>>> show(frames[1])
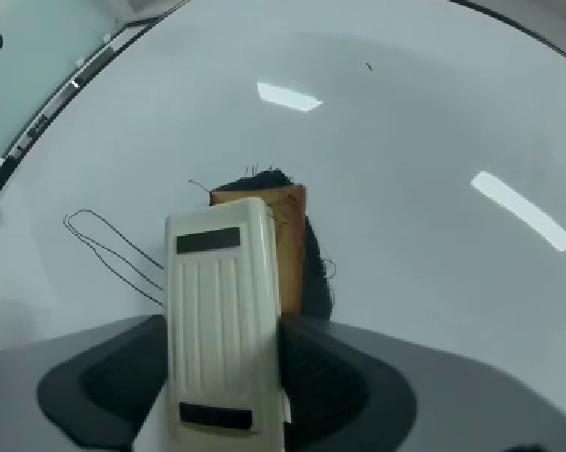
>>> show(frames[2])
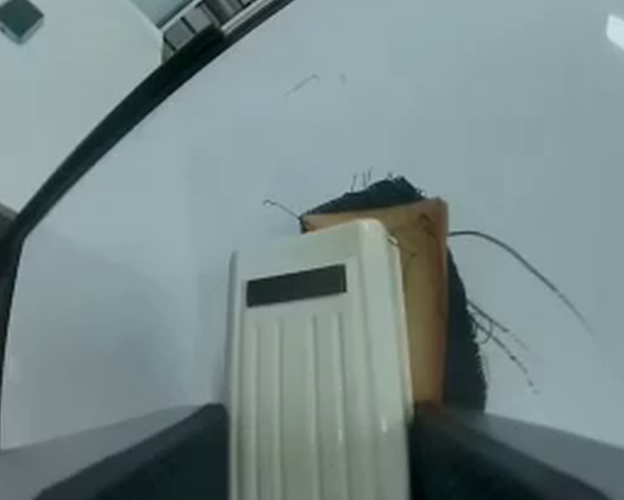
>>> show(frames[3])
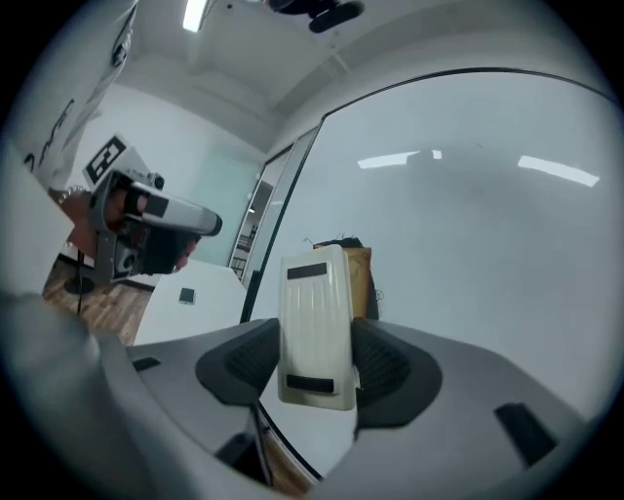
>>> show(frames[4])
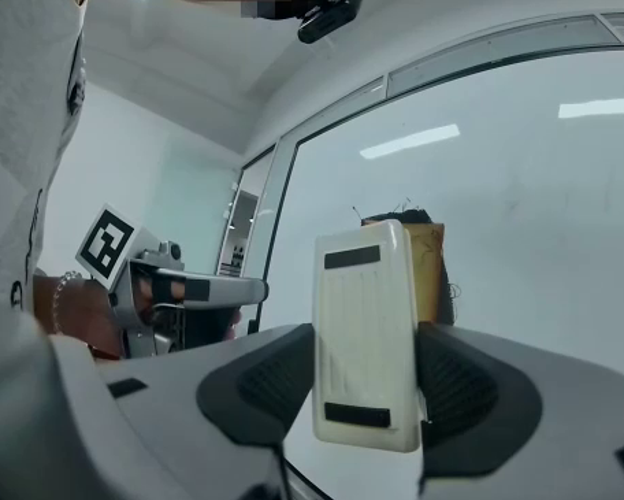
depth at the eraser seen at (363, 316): 9.4 centimeters
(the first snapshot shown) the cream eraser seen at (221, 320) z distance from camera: 9.0 centimeters
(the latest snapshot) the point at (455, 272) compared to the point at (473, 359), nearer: the point at (473, 359)
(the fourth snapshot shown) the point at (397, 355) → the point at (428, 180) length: 28.3 centimeters
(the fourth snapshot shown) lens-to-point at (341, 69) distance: 117.0 centimeters
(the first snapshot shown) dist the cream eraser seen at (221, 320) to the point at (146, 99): 23.6 centimeters
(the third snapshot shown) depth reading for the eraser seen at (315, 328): 8.8 centimeters
